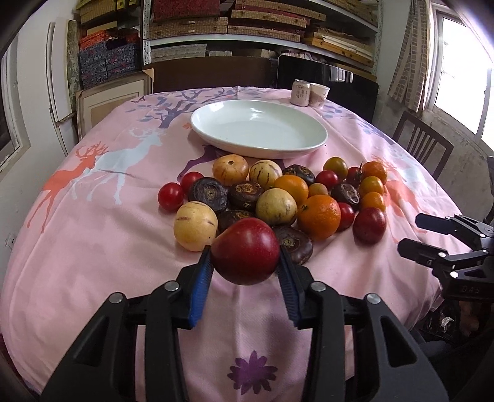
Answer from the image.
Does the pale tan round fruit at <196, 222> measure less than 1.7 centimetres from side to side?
No.
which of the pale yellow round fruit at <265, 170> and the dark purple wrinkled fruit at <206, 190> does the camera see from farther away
pale yellow round fruit
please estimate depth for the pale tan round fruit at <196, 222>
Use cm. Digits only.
14.1
